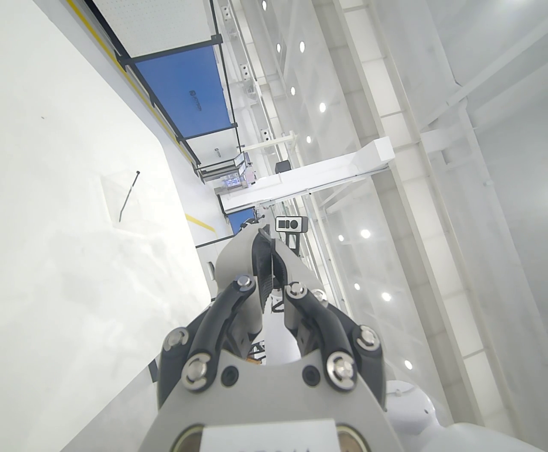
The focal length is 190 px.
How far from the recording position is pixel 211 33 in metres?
1.47

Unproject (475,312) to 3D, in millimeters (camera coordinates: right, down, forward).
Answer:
(2852, 1149, 2617)

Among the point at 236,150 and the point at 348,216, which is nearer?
the point at 236,150

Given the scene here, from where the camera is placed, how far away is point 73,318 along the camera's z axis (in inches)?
8.21

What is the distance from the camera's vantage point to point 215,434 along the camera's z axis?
46 mm

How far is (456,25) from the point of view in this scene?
209.9cm

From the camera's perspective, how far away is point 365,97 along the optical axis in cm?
315.6

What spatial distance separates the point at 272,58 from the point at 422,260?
17.209ft

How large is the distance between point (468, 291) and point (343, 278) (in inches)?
87.34

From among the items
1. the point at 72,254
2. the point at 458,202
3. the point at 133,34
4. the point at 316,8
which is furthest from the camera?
the point at 316,8

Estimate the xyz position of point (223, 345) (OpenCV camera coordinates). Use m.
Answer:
(-0.016, 0.043, 0.070)

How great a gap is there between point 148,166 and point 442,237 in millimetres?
3531

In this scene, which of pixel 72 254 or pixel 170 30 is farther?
pixel 170 30

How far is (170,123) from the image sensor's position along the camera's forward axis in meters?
2.14

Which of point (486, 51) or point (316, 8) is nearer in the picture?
point (486, 51)

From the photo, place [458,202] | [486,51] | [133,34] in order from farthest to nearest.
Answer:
[458,202], [486,51], [133,34]

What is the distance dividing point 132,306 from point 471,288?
12.550ft

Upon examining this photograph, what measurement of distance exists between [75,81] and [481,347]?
172.80 inches

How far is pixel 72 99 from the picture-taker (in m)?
0.30

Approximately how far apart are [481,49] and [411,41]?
93.1 centimetres

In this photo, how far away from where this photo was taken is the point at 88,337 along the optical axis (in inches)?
8.55

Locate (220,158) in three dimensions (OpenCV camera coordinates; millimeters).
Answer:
(-777, -1150, 3110)

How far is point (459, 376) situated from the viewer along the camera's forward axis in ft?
9.35
